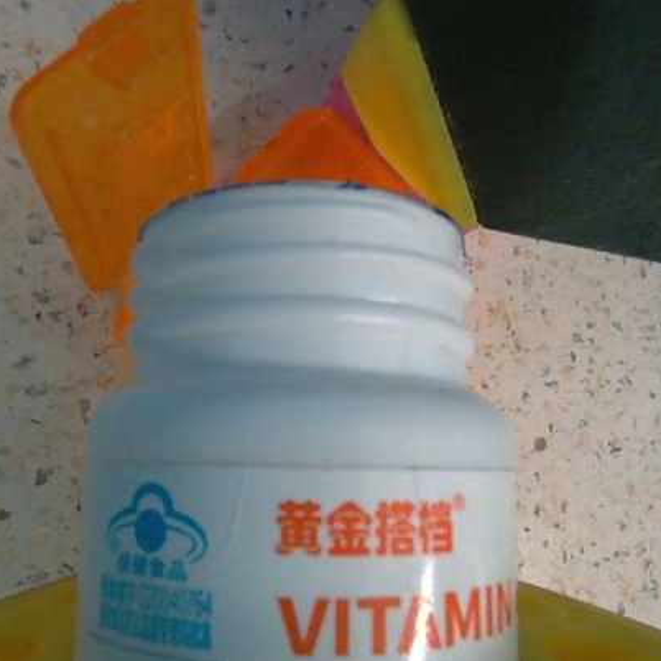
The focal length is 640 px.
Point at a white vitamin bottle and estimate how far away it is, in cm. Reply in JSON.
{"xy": [298, 467], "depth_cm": 4.9}
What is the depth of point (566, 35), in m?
0.071
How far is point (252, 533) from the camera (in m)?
0.049
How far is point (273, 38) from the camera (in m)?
0.143
